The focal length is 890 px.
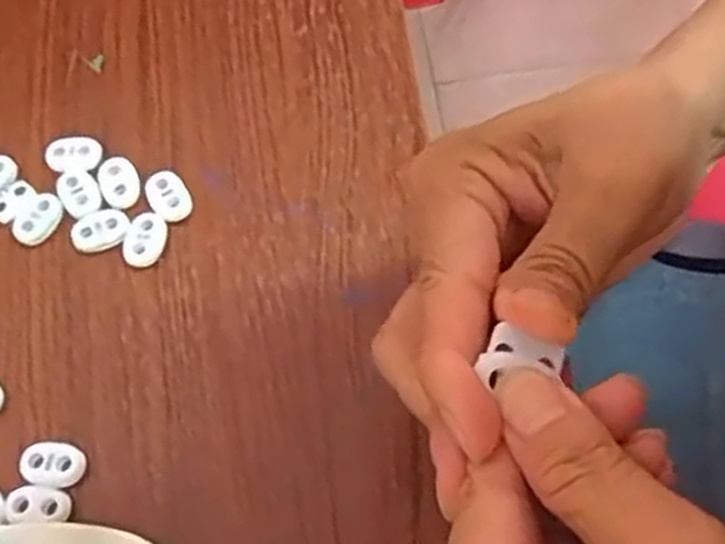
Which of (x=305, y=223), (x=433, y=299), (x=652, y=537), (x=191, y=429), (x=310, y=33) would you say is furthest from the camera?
(x=310, y=33)

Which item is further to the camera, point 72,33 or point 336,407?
point 72,33

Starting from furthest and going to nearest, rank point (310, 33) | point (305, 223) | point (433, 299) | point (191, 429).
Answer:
point (310, 33) → point (305, 223) → point (191, 429) → point (433, 299)

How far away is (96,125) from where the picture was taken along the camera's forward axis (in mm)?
378

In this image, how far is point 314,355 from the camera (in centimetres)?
32.4

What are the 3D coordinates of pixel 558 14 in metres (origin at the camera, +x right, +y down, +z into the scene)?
(0.239, -0.314, 1.110)

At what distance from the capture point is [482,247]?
0.751ft

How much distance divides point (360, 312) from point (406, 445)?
0.173 feet

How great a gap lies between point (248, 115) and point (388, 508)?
0.176 meters

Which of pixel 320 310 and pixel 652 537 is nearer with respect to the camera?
pixel 652 537

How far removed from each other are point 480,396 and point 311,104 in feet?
0.674

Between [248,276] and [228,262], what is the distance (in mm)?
10

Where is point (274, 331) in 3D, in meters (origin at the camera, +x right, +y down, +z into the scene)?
(-0.033, 0.022, 0.330)

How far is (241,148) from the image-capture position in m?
0.372

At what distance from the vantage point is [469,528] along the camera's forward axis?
196 millimetres

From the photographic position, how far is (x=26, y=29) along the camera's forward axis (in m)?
0.406

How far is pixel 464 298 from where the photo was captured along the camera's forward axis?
0.722ft

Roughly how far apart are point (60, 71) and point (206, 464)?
0.195 meters

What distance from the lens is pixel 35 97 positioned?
0.388 m

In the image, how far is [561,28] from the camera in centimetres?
111.2

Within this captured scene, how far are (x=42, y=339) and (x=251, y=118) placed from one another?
124 millimetres

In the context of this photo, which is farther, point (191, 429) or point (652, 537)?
point (191, 429)

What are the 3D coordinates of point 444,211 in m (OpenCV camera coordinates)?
(0.021, -0.016, 0.234)
